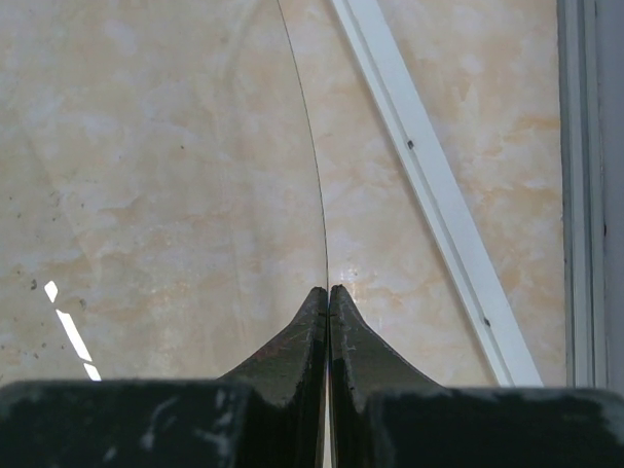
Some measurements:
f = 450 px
**Question:** i need the depth for the point at (356,294)
(Unit: mm)
**Answer:** 285

**Question:** From the camera's viewpoint, is the point at (583,101) closer in than the point at (147,419)? Answer yes or no.
**Answer:** no

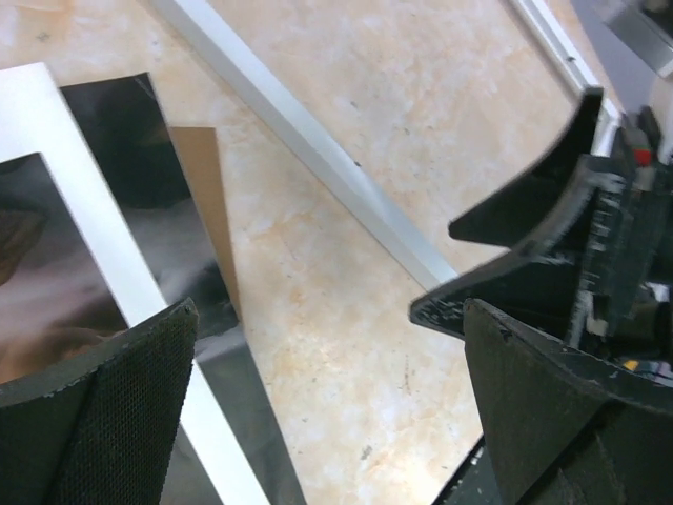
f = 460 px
**Question:** i need the depth for the point at (9,276)
(Unit: mm)
**Answer:** 250

**Question:** From the camera's viewpoint, is the point at (436,132) closer in than the point at (56,439)? Answer yes or no.
**Answer:** no

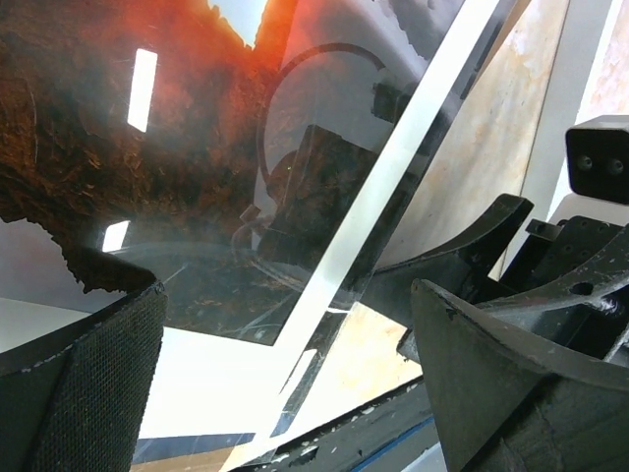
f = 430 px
**Question:** i need the depth for the point at (580,261)
(Unit: mm)
**Answer:** 220

**Question:** From the camera's viewpoint, is the point at (456,139) closer in than the point at (233,241)? Answer yes or no.
**Answer:** no

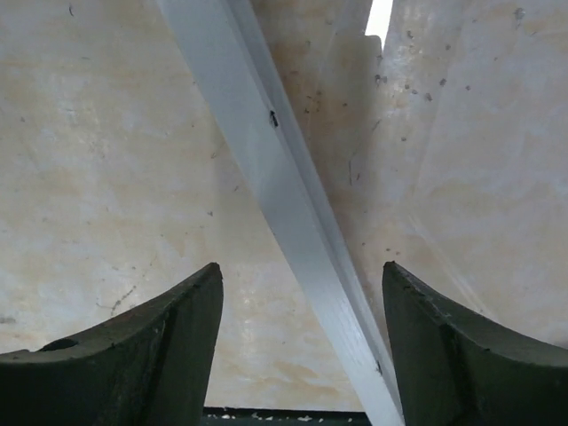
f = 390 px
**Question:** i need the depth for the point at (102,349)
(Unit: mm)
**Answer:** 68

**Question:** From the camera's viewpoint, is the point at (23,110) closer in than the point at (304,38)? Answer yes or no.
**Answer:** no

